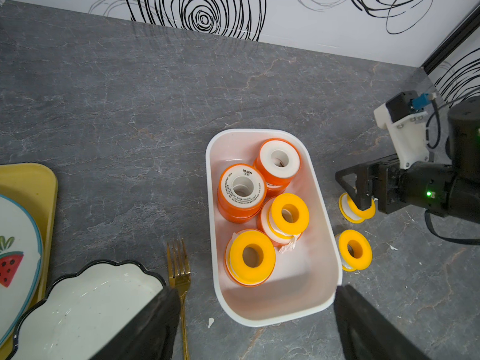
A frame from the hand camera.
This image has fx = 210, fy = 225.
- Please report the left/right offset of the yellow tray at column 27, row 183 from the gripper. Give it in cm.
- Left by 30.7 cm.
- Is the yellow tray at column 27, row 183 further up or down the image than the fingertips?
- Up.
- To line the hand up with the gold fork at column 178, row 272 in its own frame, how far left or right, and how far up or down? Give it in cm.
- Left by 10.4 cm / down by 14.2 cm.
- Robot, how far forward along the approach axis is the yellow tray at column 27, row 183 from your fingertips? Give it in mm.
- About 181 mm.
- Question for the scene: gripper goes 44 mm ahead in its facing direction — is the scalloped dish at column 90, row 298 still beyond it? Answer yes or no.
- Yes.
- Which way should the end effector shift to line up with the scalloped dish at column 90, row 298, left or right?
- Left.
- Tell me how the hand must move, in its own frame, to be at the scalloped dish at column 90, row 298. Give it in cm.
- Left by 19.1 cm / down by 13.4 cm / forward by 9.0 cm.
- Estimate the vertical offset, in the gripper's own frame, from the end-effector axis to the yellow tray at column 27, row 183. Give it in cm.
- Down by 4.3 cm.
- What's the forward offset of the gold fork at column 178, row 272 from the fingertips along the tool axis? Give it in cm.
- About 13.0 cm.
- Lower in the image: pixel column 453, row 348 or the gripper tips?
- Pixel column 453, row 348.
